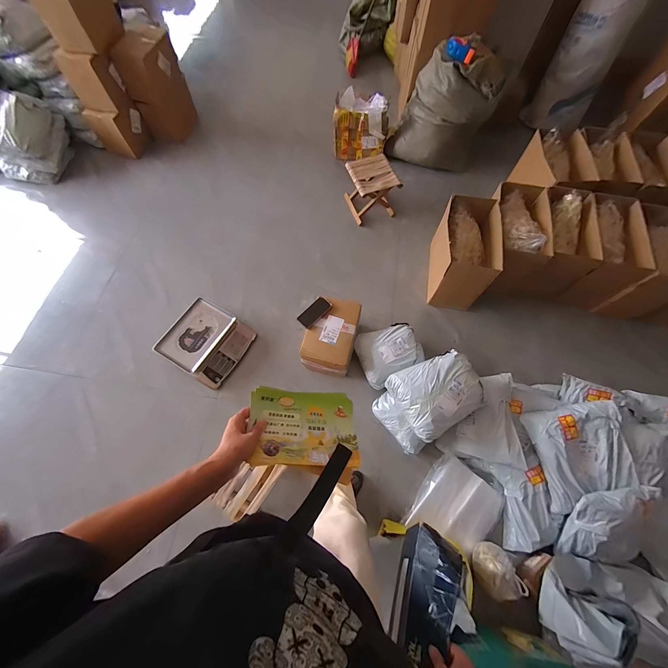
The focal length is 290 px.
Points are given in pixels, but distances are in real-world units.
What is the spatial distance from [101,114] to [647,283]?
2.77m

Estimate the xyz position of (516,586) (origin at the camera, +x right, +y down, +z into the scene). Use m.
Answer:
(0.606, 0.839, 0.967)

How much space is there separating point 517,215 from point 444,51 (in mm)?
895

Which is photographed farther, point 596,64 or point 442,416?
point 596,64

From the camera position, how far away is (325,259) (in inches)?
67.04

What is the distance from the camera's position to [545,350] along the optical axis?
1.52 metres

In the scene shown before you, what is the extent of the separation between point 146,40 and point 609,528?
2.81 metres

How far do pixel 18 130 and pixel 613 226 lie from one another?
9.440 ft

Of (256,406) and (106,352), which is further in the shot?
(106,352)

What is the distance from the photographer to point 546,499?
1.06 metres

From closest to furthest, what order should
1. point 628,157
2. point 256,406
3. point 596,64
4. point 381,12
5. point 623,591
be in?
1. point 256,406
2. point 623,591
3. point 628,157
4. point 596,64
5. point 381,12

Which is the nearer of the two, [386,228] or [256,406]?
[256,406]

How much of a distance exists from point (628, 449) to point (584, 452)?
14.8cm

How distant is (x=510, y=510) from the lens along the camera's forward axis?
112.0cm

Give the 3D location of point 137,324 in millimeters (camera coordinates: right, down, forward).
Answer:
(-984, -46, 1456)

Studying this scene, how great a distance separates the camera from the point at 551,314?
4.895ft

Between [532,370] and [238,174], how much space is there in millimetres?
2079

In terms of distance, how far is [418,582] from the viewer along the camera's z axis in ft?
2.02

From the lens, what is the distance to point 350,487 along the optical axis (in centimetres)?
105.2

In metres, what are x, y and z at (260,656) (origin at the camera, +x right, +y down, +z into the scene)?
(-0.049, 0.215, 0.194)

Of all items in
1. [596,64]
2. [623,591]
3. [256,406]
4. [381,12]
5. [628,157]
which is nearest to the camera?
[256,406]

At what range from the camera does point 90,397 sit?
51.82 inches

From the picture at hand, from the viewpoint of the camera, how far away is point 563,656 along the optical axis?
87.6 centimetres
